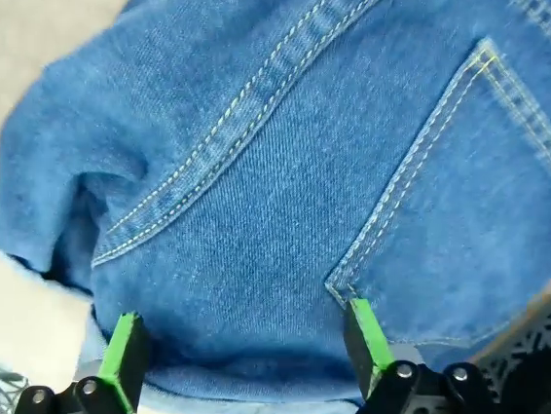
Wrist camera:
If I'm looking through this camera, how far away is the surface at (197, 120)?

approximately 10.4cm

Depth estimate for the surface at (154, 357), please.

approximately 14.0cm

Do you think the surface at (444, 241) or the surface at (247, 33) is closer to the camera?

the surface at (247, 33)

